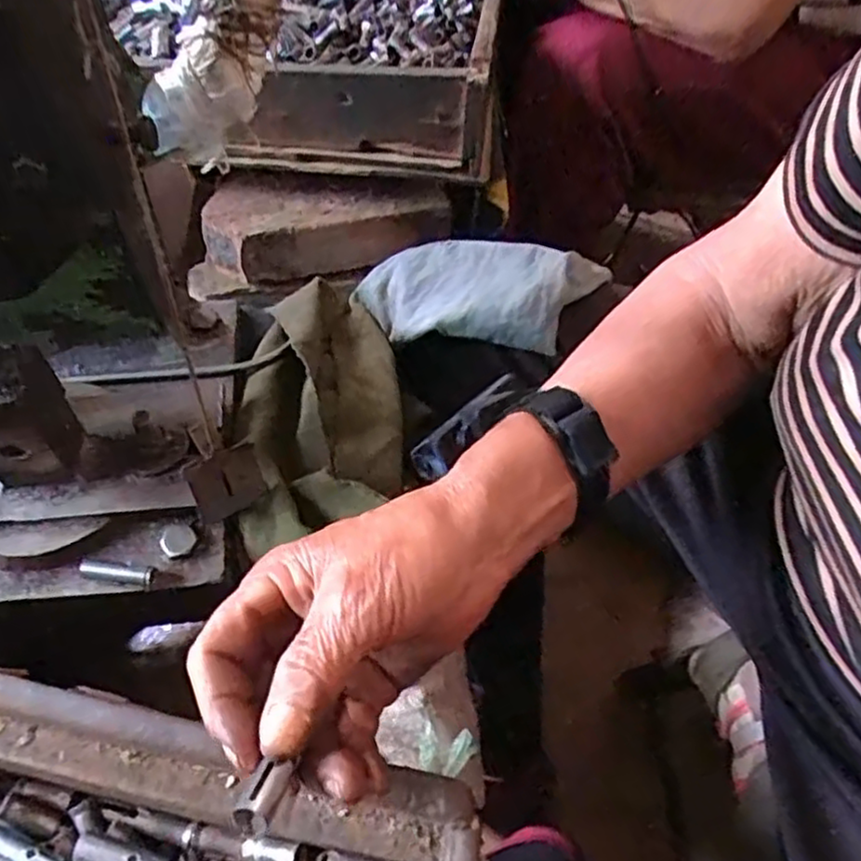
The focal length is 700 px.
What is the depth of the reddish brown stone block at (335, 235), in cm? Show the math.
Edge pixels: (190, 270), (452, 219)
True size ≈ 24.7 cm
Apparent size = √((452 - 190)² + (270 - 219)²) = 267 px
Distance = focal length · true size / apparent size = 700 · 24.7 / 267 = 64.8 cm
